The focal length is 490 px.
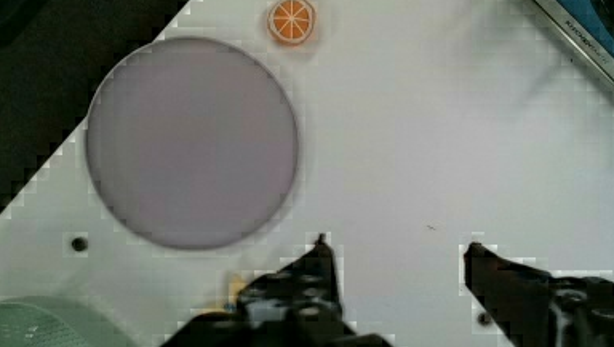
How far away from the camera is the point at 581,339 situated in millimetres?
113

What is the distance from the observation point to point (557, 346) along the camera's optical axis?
4.79 inches

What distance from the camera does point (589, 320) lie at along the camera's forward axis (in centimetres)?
11.2

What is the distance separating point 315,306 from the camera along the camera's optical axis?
0.113 metres

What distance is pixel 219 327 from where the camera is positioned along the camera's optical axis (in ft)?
0.334

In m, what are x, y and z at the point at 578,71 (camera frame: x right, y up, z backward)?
(0.305, 0.115, -0.556)

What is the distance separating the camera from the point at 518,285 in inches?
5.67

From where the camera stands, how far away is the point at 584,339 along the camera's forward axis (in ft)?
0.365

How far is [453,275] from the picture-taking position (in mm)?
546

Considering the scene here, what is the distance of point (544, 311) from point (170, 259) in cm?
46.6

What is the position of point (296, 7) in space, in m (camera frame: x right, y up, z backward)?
(-0.011, 0.184, -0.546)
